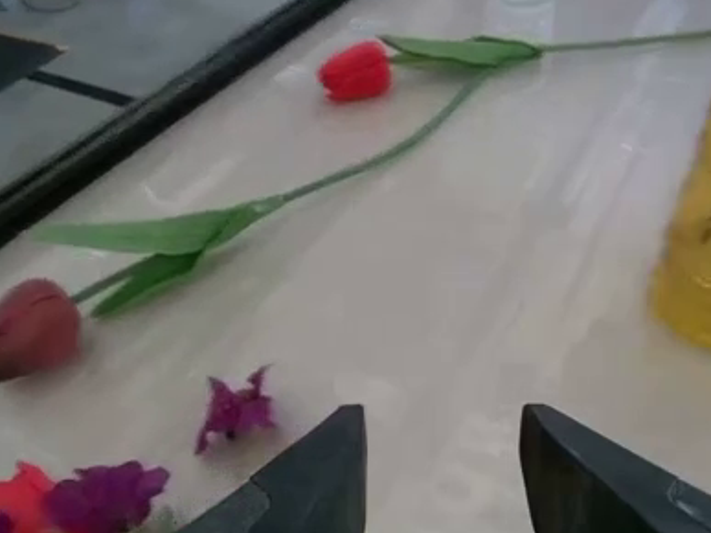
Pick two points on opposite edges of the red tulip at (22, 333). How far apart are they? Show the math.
Physical size ~ 3.4 cm
Endpoints: (4, 296), (41, 370)
Size in pixels = sqrt((41 - 4)**2 + (370 - 296)**2) = 83 px
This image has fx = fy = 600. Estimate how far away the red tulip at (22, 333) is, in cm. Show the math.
Distance from the camera = focal length * physical size / size in pixels = 600 * 3.4 / 83 = 24.6 cm
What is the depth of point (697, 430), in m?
0.223
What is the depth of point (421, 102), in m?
0.383
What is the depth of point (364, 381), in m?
0.248
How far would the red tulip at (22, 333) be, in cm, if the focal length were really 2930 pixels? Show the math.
Distance from the camera = focal length * physical size / size in pixels = 2930 * 3.4 / 83 = 120.0 cm
